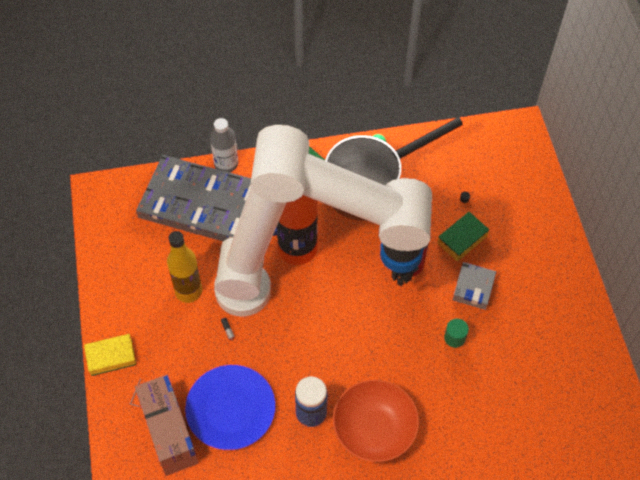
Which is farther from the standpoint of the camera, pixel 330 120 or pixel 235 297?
pixel 330 120

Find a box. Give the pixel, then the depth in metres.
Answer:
(474, 285), 2.162 metres

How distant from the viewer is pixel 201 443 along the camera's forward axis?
2013 millimetres

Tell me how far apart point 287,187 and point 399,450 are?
608 mm

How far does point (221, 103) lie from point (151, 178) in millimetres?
1139

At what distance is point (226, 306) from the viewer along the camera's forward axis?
2.13 m

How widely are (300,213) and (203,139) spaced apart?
1.35 metres

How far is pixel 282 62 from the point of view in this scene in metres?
3.47

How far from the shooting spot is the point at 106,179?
2328mm

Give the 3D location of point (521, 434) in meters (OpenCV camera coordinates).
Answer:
(0.407, 0.393, 2.026)

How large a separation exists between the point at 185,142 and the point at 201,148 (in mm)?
59

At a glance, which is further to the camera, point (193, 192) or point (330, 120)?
point (330, 120)

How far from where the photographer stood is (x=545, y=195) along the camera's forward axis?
2312 millimetres

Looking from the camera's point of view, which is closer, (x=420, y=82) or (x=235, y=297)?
(x=235, y=297)

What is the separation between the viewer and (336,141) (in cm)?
238.5

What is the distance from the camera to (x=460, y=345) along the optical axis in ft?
6.93

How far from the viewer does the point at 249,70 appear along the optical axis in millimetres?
3454

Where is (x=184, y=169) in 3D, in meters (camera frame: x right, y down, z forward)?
(-0.311, -0.162, 2.303)
